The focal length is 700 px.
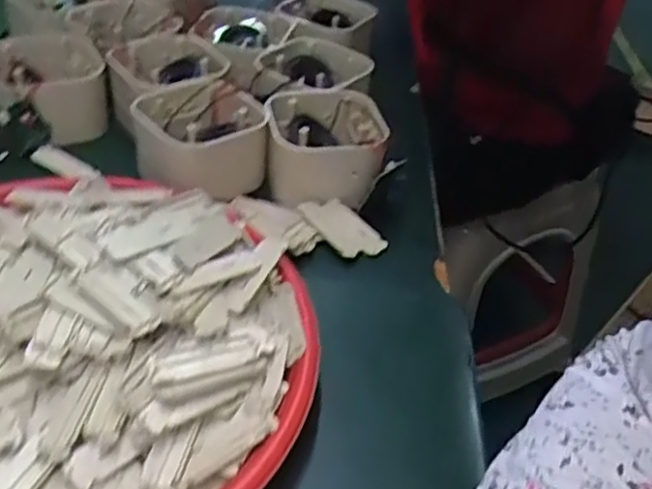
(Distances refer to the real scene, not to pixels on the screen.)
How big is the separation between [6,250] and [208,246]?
0.123m

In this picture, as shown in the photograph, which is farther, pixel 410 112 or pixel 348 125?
pixel 410 112

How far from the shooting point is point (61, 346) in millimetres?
371

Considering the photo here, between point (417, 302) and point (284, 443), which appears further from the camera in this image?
point (417, 302)

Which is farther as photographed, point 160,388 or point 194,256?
point 194,256

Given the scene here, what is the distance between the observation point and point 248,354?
389 millimetres

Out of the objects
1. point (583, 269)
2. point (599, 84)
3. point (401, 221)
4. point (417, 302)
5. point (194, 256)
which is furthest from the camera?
point (583, 269)

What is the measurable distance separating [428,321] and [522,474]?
0.552 ft

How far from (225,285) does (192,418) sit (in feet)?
0.296

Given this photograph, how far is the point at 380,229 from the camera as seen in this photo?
0.526 m

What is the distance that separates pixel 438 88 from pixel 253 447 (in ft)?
2.462

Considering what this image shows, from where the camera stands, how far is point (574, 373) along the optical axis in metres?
0.358

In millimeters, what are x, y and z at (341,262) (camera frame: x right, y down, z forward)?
(11, 13, 497)

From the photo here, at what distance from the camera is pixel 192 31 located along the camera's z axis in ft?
2.115

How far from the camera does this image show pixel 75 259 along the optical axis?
1.329 feet

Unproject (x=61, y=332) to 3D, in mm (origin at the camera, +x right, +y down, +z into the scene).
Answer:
(-142, 48, 375)

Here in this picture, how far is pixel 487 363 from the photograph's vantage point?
4.085ft

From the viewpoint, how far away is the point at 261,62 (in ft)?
2.012

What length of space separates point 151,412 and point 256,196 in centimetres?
23.8

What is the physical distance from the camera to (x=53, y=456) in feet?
1.123

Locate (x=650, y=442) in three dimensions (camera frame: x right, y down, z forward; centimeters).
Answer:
(14.7, 9.0, 31.7)

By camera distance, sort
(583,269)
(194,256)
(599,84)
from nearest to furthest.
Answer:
1. (194,256)
2. (599,84)
3. (583,269)

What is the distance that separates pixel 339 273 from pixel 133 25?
368mm
